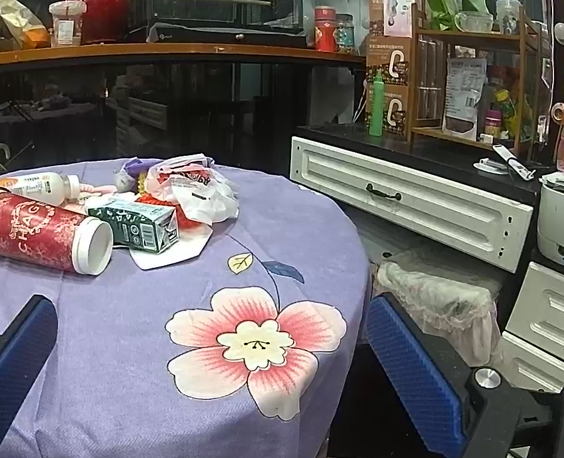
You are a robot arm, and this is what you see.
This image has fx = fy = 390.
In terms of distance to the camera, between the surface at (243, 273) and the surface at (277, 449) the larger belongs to the surface at (243, 273).
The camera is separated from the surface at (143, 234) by 0.4 metres.
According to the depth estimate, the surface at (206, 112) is 1.9 metres from the camera.
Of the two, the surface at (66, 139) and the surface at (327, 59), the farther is the surface at (66, 139).
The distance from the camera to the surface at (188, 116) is 1.9 metres.
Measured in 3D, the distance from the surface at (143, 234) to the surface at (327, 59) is 1.0 metres.
